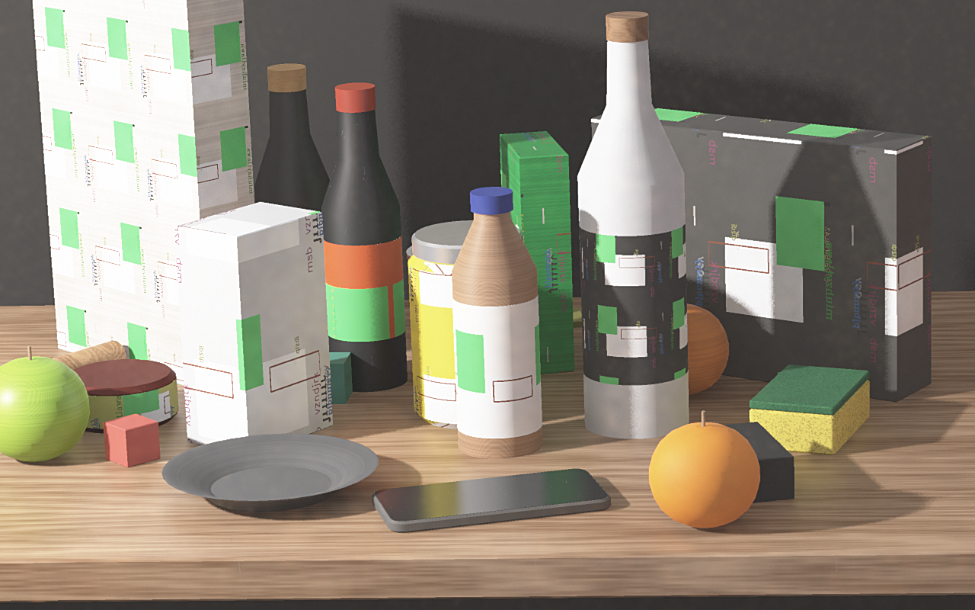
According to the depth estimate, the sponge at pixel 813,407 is 2.2 m from the camera.
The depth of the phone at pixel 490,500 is 2.1 m.
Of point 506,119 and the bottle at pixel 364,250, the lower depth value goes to the bottle at pixel 364,250.
